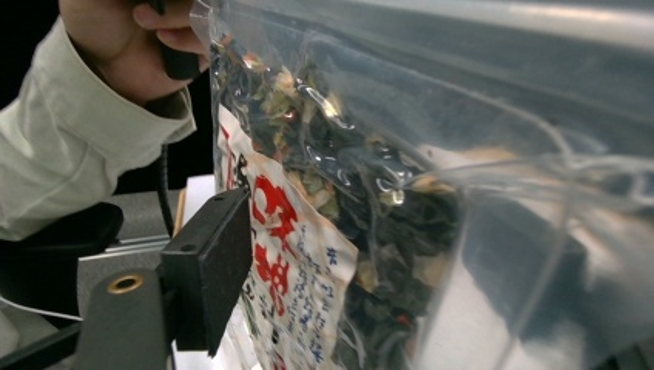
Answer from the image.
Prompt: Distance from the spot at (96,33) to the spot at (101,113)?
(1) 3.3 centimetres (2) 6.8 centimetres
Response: (2) 6.8 centimetres

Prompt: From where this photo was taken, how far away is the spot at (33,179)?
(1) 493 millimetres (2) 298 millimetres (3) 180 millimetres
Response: (2) 298 millimetres

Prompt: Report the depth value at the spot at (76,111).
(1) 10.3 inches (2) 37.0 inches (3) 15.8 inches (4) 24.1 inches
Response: (1) 10.3 inches

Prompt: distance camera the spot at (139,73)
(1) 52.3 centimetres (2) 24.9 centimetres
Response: (2) 24.9 centimetres

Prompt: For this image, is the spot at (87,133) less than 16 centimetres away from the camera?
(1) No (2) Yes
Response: (1) No

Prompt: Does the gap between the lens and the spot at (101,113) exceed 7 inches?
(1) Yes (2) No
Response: (1) Yes

